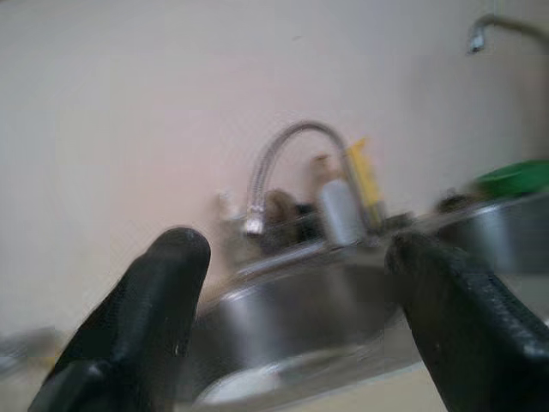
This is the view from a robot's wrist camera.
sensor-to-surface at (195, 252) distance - 0.091 m
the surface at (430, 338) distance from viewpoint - 0.079 m
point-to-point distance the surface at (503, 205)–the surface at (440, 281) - 0.694 m
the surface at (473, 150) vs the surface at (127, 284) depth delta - 0.732 m
